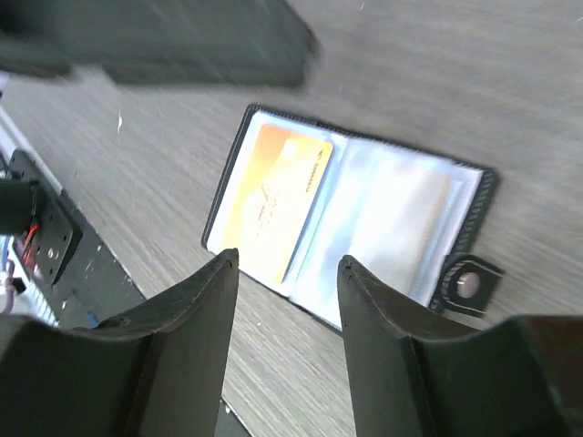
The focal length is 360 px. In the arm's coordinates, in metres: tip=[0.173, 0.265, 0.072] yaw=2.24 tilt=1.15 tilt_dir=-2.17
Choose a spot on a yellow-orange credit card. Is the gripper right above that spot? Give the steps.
Yellow-orange credit card: at (284, 172)
Going straight down, the gripper lands at: (341, 267)
Offset right in the image ≈ -0.030 m
Offset up in the image ≈ 0.056 m
Image right, in the arm's axes = (cos(yaw), sin(yaw)) = (cos(2.24), sin(2.24)) = (-0.620, 0.784)
Image up, in the arm's axes = (-sin(yaw), cos(yaw)) = (-0.784, -0.620)
Move = offset right × image right + offset up × image up = -0.030 × (-0.620, 0.784) + 0.056 × (-0.784, -0.620) = (-0.025, -0.058) m
Goal = tip + move = (0.173, 0.265) + (-0.025, -0.058) = (0.148, 0.207) m
Distance to move = √((-0.025)² + (-0.058)²) = 0.063 m
Lined up (within 0.02 m)? 0.063 ≥ 0.02, so no
